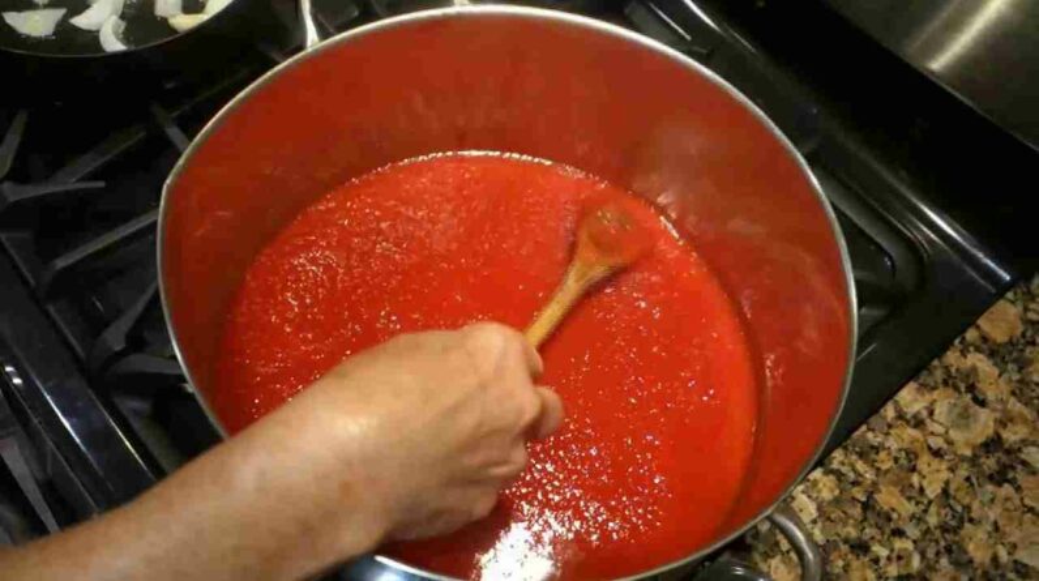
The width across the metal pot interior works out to 0.309 m.
